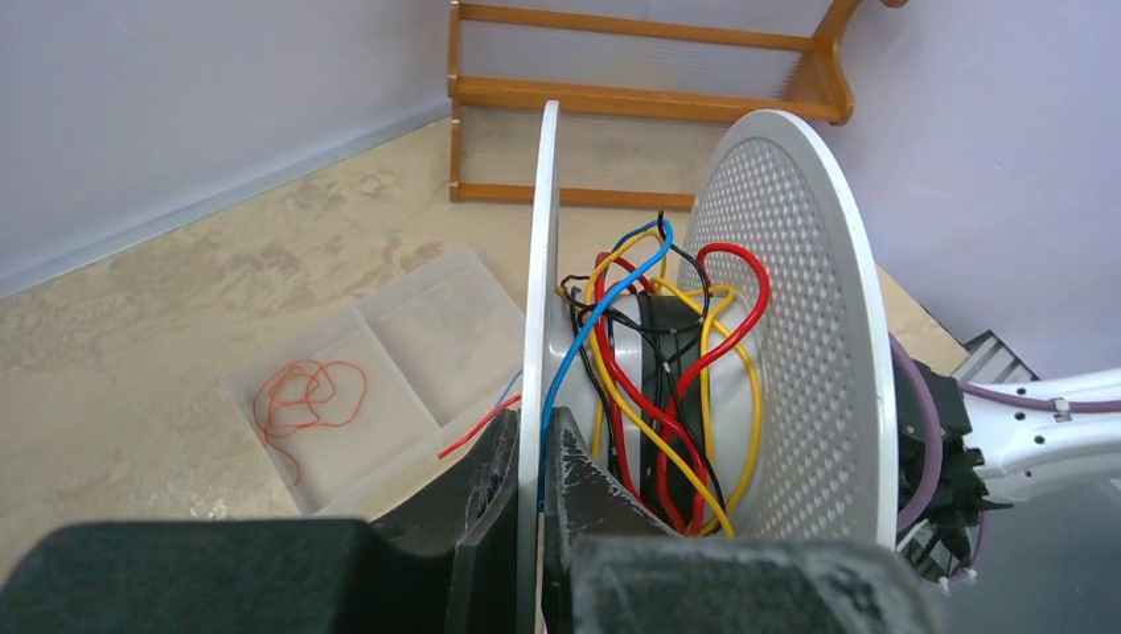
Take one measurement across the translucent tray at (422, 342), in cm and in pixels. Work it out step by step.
True span: about 18.9 cm
Opposite edges: (349, 307), (433, 460)
Apparent span = sqrt((433 - 349)^2 + (460 - 307)^2) = 175 px
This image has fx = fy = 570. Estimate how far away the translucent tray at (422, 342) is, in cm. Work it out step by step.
Depth = focal length * true span / apparent span = 570 * 18.9 / 175 = 61.6 cm
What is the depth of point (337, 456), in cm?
58.2
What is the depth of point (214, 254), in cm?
66.5
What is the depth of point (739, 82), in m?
0.811
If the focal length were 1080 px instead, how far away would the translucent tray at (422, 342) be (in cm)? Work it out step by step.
Depth = focal length * true span / apparent span = 1080 * 18.9 / 175 = 116.6 cm
